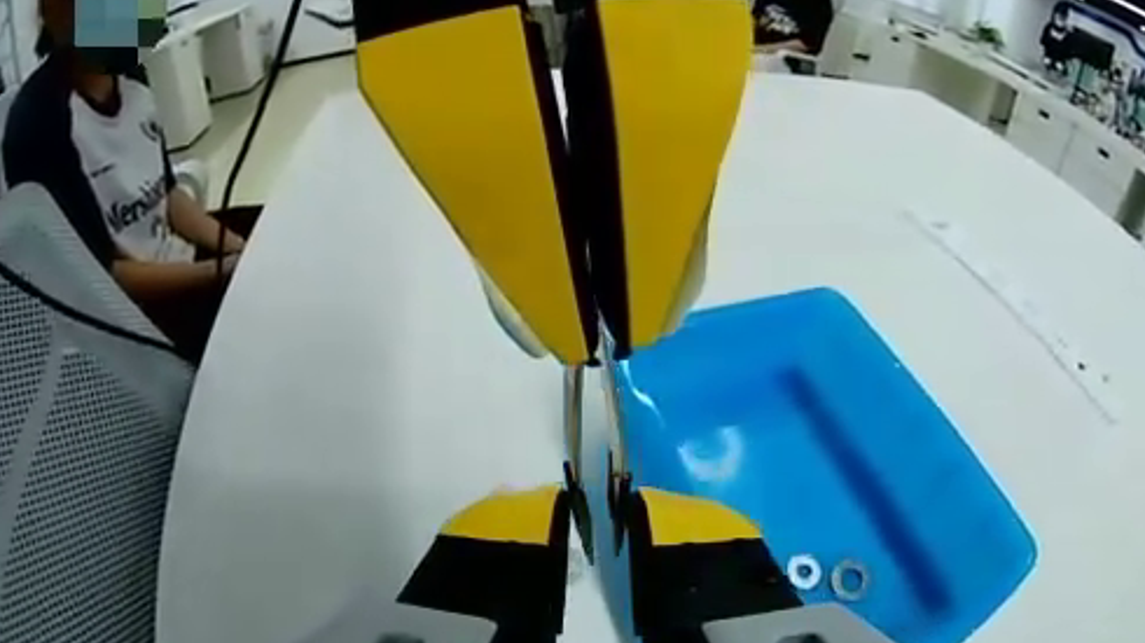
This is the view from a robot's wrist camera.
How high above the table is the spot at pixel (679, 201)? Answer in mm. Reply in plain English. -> It's 159 millimetres up.
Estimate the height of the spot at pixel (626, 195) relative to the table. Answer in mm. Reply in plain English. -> Its height is 160 millimetres.
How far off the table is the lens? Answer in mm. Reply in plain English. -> The camera is at 189 millimetres.
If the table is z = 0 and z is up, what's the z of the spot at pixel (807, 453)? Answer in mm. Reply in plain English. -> It's 0 millimetres up.
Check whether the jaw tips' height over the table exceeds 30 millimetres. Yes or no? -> yes
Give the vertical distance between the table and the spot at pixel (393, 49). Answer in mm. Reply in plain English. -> Its height is 177 millimetres.
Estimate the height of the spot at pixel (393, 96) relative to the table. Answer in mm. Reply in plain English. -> Its height is 172 millimetres.
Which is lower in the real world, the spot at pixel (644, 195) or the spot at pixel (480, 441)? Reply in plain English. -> It's the spot at pixel (480, 441).
